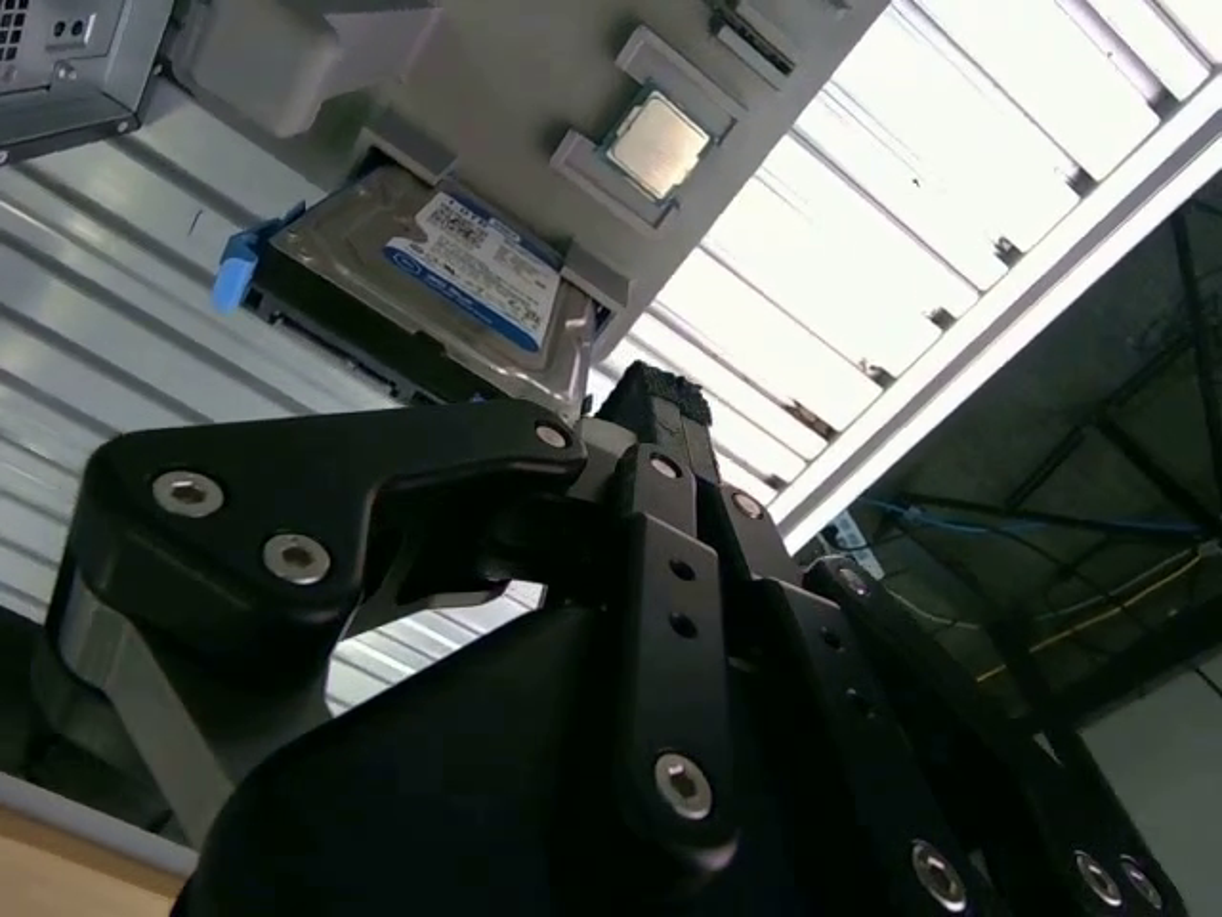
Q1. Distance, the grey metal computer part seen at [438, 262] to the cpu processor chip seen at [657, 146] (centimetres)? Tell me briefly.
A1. approx 11.5 cm

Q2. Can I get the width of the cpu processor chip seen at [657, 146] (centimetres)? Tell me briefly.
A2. roughly 3.4 cm

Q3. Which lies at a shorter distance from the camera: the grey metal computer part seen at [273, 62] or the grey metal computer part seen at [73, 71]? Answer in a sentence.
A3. It's the grey metal computer part seen at [273, 62].

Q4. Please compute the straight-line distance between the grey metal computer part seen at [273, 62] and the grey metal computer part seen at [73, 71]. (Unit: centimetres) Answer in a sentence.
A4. It comes to 16.9 cm.

